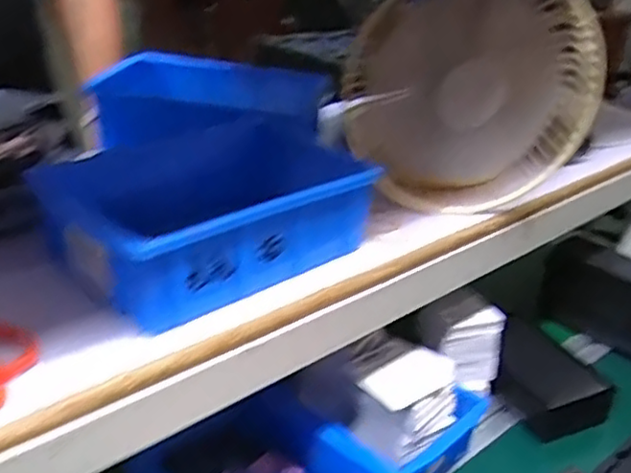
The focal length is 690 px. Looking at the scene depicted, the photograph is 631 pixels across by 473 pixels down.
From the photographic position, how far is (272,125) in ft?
1.743

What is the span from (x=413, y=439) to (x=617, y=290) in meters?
0.357

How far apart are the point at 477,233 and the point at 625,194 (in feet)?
1.247

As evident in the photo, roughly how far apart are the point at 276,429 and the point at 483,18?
382 millimetres

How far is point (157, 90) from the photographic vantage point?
682 millimetres

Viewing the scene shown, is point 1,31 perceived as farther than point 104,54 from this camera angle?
No

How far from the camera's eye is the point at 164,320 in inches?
15.81

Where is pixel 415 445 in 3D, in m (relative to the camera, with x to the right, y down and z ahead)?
(0.084, 0.177, 0.567)

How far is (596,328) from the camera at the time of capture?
79.1cm

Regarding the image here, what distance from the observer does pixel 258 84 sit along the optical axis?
0.679m

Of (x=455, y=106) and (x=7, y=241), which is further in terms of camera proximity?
(x=455, y=106)

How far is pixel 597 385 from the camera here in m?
0.665

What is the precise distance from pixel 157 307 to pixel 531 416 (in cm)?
41.8

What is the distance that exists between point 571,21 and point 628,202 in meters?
0.435

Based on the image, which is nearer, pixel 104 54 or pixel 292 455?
pixel 292 455

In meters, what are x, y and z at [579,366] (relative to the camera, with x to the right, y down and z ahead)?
(0.274, 0.135, 0.691)

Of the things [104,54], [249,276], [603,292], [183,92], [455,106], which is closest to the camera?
[249,276]

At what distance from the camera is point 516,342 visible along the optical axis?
70.5cm

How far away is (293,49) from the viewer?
1.108 m

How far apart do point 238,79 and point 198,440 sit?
1.128 ft

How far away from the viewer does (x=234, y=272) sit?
42.0cm

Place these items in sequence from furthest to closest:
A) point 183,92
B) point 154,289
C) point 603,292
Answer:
point 603,292 → point 183,92 → point 154,289

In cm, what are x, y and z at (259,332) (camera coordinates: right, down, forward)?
(-3.5, 6.0, 42.9)
